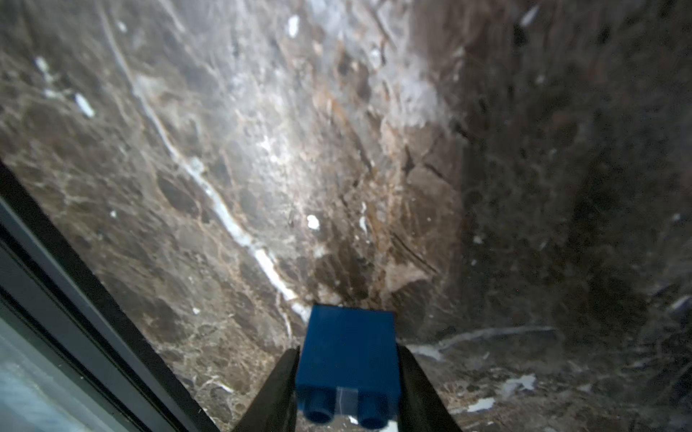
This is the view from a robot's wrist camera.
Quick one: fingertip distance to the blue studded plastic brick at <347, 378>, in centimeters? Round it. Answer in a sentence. The straight-line distance between the gripper tips and the blue studded plastic brick at <347, 378> is 2cm.
